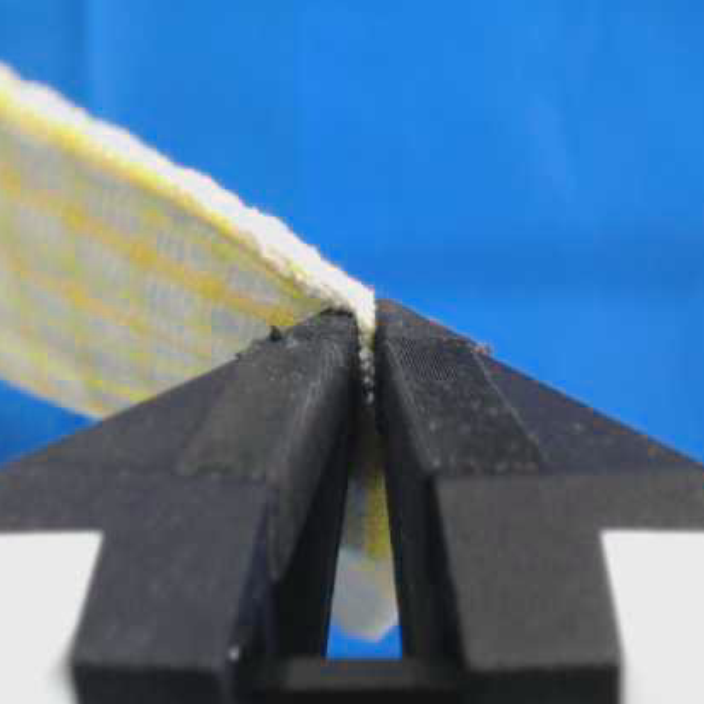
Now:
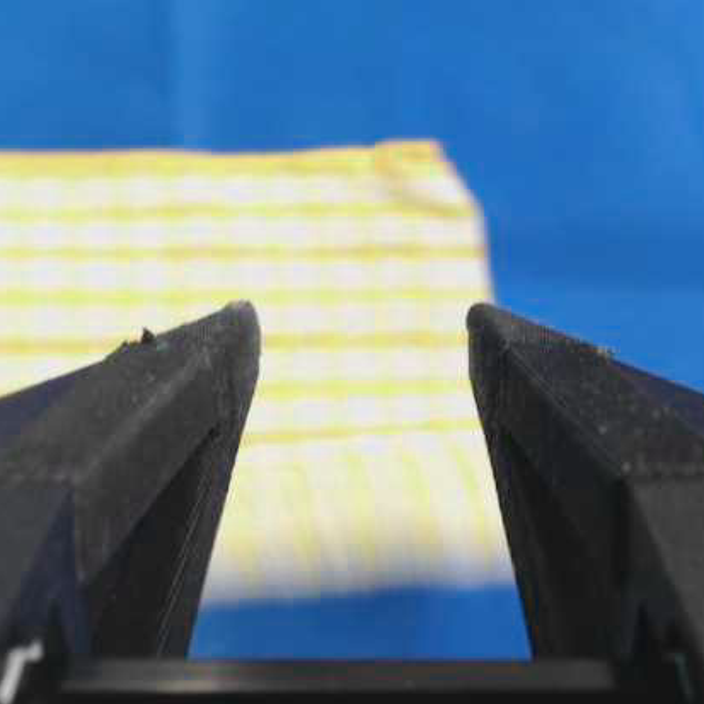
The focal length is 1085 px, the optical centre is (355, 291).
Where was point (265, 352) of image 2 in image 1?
hidden
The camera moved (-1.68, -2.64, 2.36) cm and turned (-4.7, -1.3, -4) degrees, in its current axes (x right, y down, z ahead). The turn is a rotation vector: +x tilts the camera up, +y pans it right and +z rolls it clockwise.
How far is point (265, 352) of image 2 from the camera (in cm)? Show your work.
Same point in image 1: hidden, so can't triangulate
Depth by eye ≈ 28.7 cm
